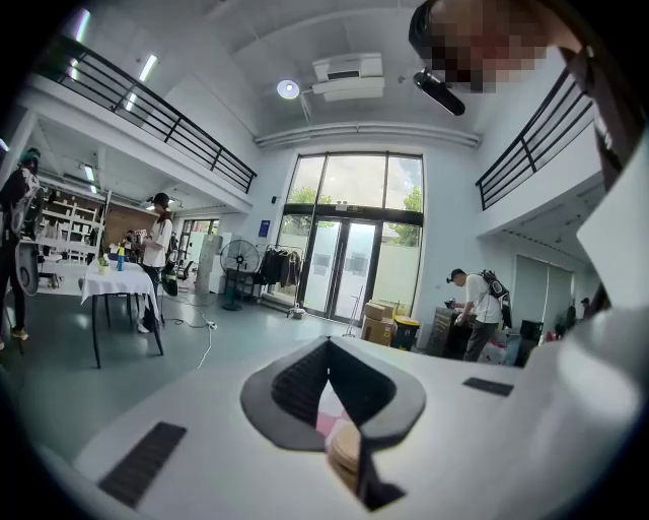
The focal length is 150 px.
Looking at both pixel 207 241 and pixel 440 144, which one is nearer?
pixel 440 144

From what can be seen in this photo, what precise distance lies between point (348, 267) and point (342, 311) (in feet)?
3.366

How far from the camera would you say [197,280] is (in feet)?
13.114

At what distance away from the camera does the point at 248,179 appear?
413.1 centimetres

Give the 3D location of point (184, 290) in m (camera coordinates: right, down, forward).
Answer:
(-3.736, 0.811, 3.178)

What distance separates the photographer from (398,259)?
320.4cm

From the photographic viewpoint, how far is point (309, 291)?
12.137ft

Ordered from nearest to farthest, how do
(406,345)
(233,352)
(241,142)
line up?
(233,352), (406,345), (241,142)

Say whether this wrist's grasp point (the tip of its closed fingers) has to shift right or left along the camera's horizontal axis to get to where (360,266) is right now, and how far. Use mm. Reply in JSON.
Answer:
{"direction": "right", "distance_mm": 819}

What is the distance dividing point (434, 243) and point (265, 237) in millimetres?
4028

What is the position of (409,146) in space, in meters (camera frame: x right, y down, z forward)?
(2.154, -2.895, 3.049)

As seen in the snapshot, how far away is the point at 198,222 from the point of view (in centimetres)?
552.6

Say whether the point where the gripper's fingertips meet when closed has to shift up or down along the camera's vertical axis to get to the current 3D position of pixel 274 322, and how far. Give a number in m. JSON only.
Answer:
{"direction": "down", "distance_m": 1.124}

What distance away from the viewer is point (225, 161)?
10.703ft

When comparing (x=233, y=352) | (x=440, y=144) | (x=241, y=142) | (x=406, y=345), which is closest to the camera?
(x=233, y=352)

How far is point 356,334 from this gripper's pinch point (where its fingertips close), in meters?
2.971

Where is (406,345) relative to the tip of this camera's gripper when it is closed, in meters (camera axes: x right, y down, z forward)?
(1.409, 1.426, 2.149)

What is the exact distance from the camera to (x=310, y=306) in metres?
3.650

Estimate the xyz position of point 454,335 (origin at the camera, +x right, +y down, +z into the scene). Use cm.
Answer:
(191.7, 110.5, 170.1)

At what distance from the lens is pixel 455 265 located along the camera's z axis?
258.3 cm

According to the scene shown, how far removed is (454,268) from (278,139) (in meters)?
5.728

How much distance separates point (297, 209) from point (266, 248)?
1.331 m

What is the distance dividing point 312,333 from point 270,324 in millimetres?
793

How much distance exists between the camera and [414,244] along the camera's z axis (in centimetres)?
312.6

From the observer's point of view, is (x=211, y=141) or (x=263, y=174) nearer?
(x=211, y=141)

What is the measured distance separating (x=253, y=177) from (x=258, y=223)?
1713mm
